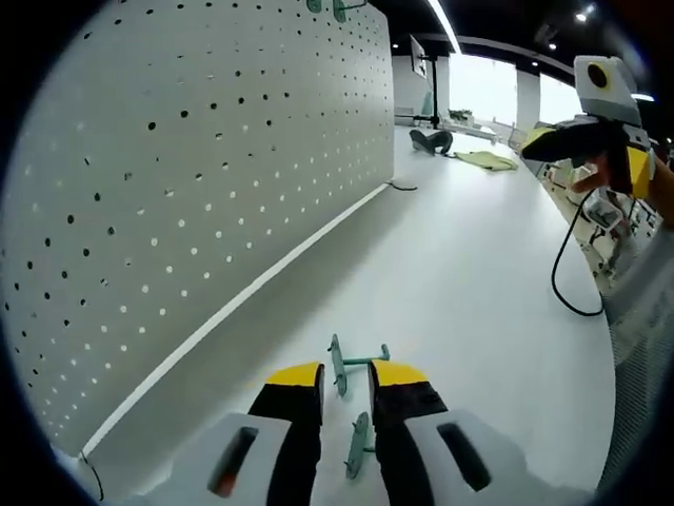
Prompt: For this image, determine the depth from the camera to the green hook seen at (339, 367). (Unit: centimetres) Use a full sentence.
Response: The green hook seen at (339, 367) sits 13.5 cm from the camera.

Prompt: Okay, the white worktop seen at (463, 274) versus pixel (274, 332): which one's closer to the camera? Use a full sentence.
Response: Looking at the white worktop seen at (463, 274) and pixel (274, 332), the camera sits closer to pixel (274, 332).

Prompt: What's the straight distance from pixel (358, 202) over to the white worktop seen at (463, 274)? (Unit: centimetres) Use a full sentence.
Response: The segment joining pixel (358, 202) and the white worktop seen at (463, 274) has a length of 21.1 cm.

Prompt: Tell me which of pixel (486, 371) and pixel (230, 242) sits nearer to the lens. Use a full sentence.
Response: Of pixel (486, 371) and pixel (230, 242), the shallower in depth is pixel (486, 371).

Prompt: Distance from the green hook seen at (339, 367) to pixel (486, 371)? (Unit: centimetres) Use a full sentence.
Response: Taking depth into account, pixel (486, 371) and the green hook seen at (339, 367) are 11.3 cm apart.

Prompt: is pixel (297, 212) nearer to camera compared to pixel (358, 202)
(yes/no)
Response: Yes

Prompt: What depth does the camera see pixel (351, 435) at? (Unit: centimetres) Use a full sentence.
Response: Pixel (351, 435) lies at roughly 10.8 cm from the camera.

